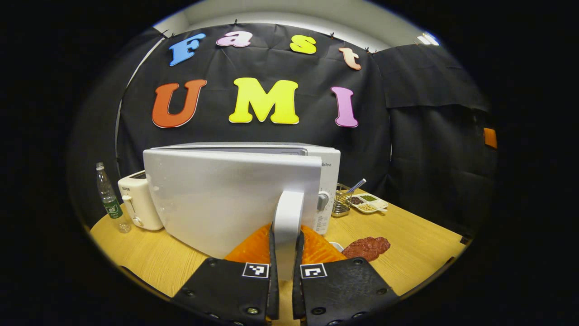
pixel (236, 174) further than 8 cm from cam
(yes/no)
Yes.

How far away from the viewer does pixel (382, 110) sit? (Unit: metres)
~0.772 m.

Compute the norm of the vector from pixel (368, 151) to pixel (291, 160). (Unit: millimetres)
~823 mm.

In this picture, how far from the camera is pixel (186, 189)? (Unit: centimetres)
~14.4 cm.

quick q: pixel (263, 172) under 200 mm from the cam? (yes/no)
Yes.

